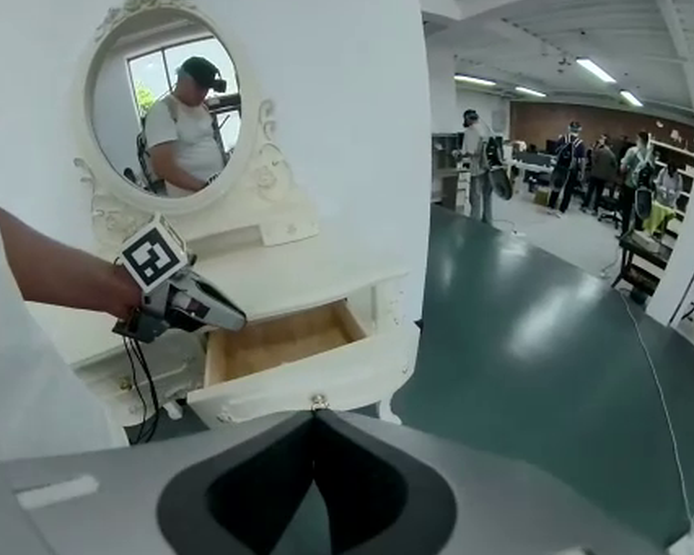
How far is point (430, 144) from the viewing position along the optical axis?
94.6 centimetres

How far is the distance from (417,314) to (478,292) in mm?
797

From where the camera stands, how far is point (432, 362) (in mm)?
1309

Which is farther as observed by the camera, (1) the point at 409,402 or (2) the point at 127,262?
(1) the point at 409,402

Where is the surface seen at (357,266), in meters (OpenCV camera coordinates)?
(0.025, -0.027, 0.577)

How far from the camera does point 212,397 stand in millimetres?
345

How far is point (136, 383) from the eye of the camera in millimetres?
432

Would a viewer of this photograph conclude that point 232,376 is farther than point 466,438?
No

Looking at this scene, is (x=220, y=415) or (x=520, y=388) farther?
(x=520, y=388)

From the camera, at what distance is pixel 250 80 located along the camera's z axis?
2.004 ft

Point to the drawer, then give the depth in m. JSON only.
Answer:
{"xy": [285, 339], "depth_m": 0.584}

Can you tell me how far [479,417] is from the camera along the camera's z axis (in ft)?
3.287

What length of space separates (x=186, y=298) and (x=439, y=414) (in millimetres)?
1172

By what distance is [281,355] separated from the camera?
539 mm

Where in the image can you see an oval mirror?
(175,104)

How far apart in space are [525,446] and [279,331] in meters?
1.176

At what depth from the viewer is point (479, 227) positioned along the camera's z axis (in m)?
3.006

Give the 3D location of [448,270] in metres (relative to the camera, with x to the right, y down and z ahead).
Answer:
(0.902, -0.064, 2.132)

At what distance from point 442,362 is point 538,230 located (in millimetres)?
3166
